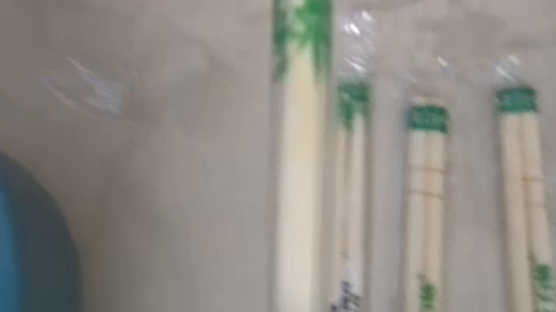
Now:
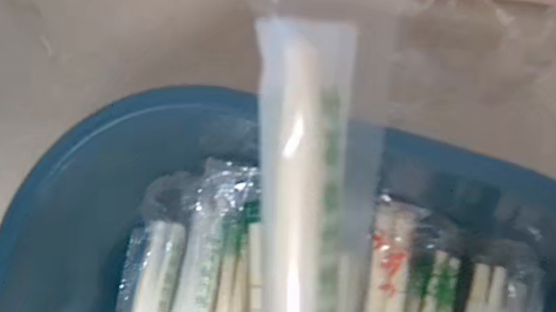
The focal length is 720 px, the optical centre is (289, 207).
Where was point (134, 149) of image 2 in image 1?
out of view
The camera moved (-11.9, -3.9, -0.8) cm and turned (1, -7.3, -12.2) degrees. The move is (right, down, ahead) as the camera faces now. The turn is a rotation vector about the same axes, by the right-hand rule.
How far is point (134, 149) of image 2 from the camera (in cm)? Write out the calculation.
Match in image 1: out of view, so can't triangulate
Estimated depth ≈ 19.5 cm
